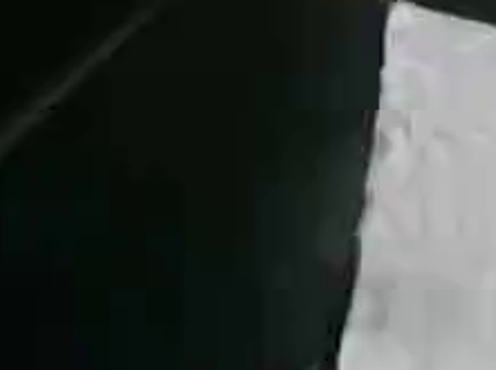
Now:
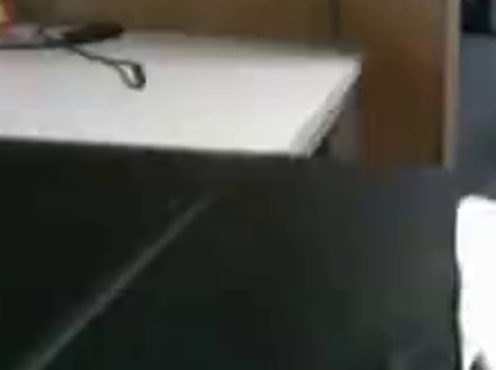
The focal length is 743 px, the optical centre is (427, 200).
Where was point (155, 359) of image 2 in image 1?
[137, 113]
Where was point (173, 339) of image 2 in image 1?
[150, 100]
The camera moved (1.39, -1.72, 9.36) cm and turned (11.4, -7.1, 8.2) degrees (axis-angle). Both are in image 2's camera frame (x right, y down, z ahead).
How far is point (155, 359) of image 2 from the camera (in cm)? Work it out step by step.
Match in image 1: (137, 113)
Lens distortion: small
With the camera's turn undone = (137, 113) rotated by (-11.4, 7.1, -8.2) degrees = (240, 296)
Shift in x = 240 − 155 = 85 px
Pixels from centre = 240 − 427 = -187 px
Depth = (focal length × move right − pixels from centre × move ahead) / shift = (743 × 1.39 − (-187) × 9.36) / 85 = (1032.77 − (-1750.32)) / 85 = 2783.09 / 85 = 32.7 cm
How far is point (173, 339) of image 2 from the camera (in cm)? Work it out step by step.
Match in image 1: (150, 100)
Lens distortion: small
With the camera's turn undone = (150, 100) rotated by (-11.4, 7.1, -8.2) degrees = (251, 282)
Shift in x = 251 − 173 = 78 px
Pixels from centre = 251 − 427 = -176 px
Depth = (focal length × move right − pixels from centre × move ahead) / shift = (743 × 1.39 − (-176) × 9.36) / 78 = (1032.77 − (-1647.36)) / 78 = 2680.13 / 78 = 34.4 cm
